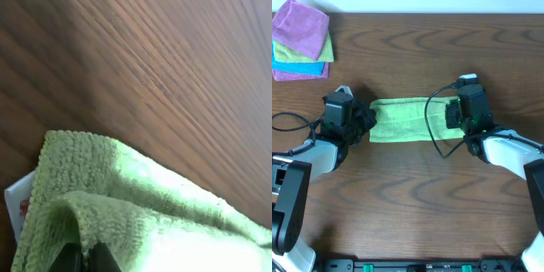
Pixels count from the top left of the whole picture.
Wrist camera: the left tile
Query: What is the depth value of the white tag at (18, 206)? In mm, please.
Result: Its depth is about 104mm.
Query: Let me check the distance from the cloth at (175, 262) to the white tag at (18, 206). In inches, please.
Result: Roughly 3.2in in a straight line.
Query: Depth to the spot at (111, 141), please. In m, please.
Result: 0.135m or so.
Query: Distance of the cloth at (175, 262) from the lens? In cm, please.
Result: Somewhere near 14.8cm.
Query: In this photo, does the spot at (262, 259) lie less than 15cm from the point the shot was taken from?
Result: no
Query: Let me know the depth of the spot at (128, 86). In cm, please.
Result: I'd say 15.6cm.
